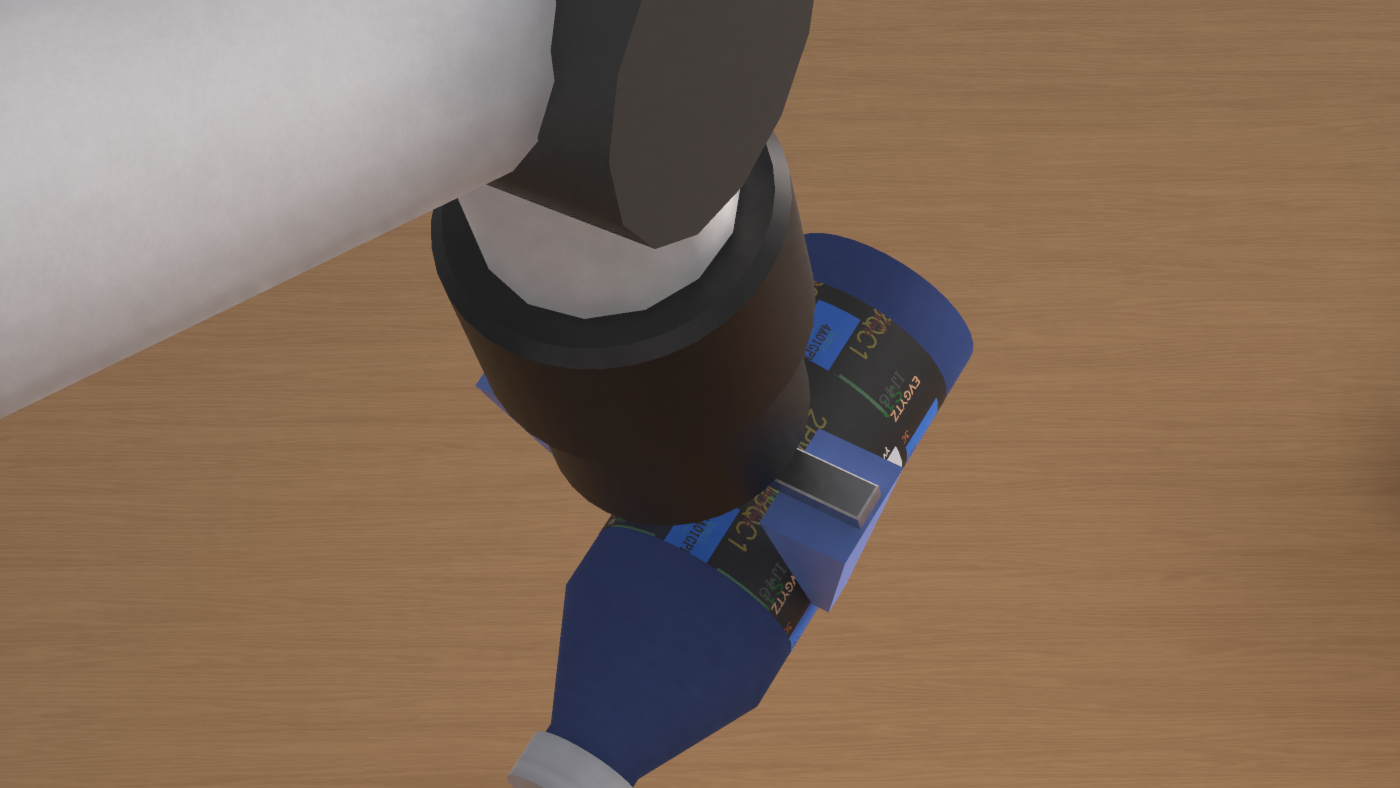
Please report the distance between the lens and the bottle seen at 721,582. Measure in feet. Roughly 2.0 feet.
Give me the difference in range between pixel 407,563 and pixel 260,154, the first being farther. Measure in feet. Roughly 6.1 feet.
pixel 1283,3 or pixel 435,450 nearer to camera Pixel 435,450.
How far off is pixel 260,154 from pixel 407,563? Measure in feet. Roughly 6.2 feet.
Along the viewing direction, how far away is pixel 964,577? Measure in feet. Roughly 7.2 feet.
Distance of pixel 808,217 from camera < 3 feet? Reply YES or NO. NO.
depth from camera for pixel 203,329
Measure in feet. Roughly 8.0 feet.
